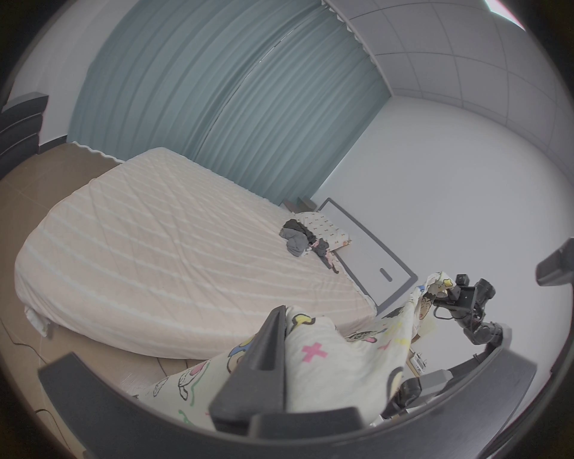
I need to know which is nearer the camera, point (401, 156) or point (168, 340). point (168, 340)
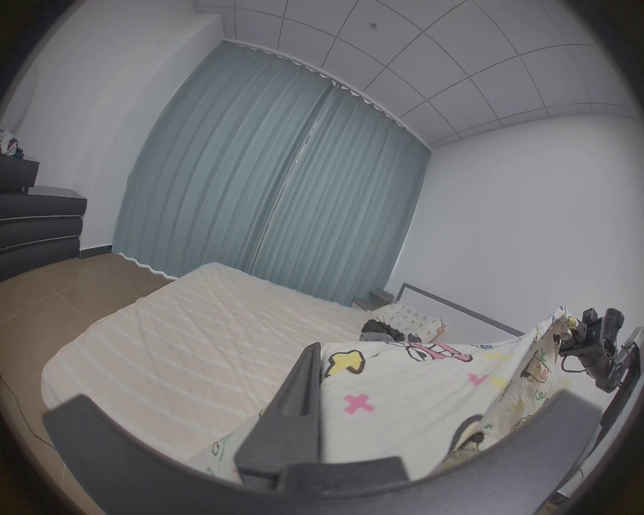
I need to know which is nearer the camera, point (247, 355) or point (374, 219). point (247, 355)
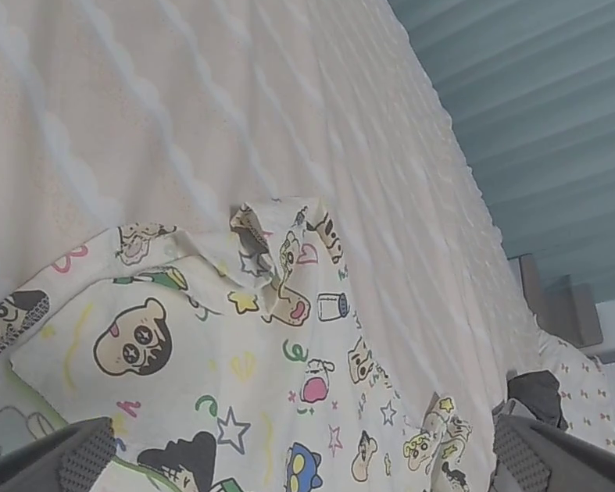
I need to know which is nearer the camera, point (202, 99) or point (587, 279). point (202, 99)
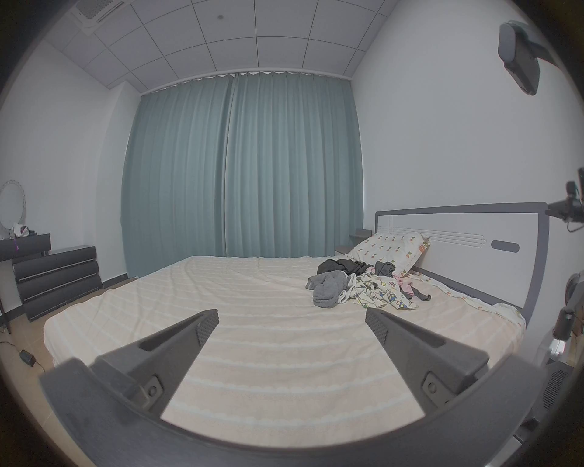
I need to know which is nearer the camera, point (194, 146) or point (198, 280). point (198, 280)
